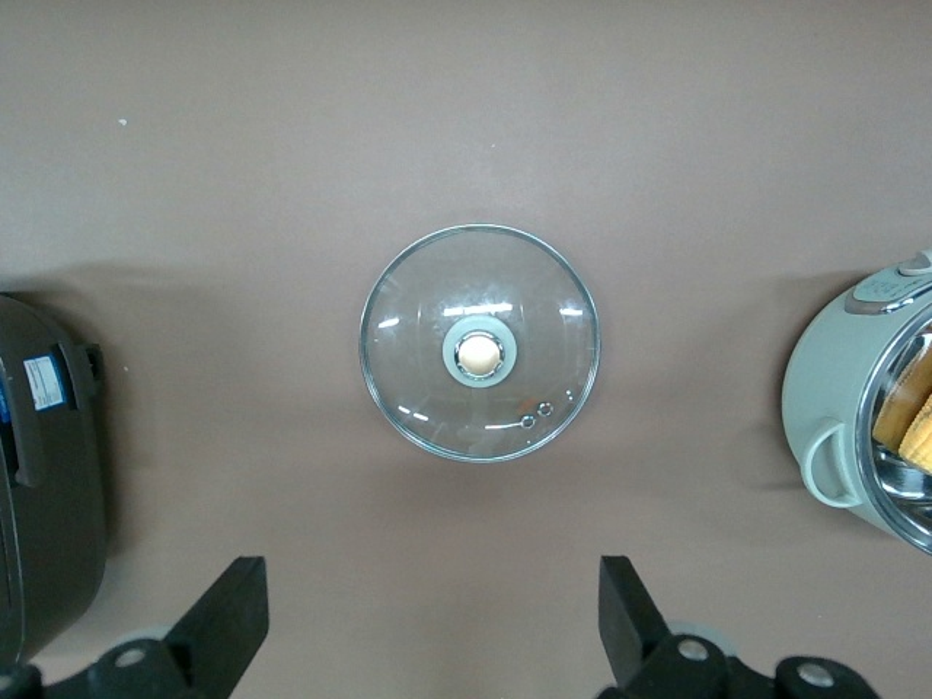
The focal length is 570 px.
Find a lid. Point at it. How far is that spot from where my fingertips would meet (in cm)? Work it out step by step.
Where the fingertips would meet: at (435, 569), depth ≈ 16.4 cm
Lid: at (481, 338), depth ≈ 53.4 cm
Forward = object depth − fingertip depth = 53.4 − 16.4 = 37.0 cm
Right of the fingertips ≈ 2.0 cm
Down from the fingertips ≈ -7.9 cm
Straight-line distance = √(forward² + right² + down²) = √(37.0² + 2.0² + (-7.9)²) = 37.9 cm
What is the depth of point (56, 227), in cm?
56.3
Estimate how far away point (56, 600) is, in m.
0.50
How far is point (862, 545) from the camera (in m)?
0.58
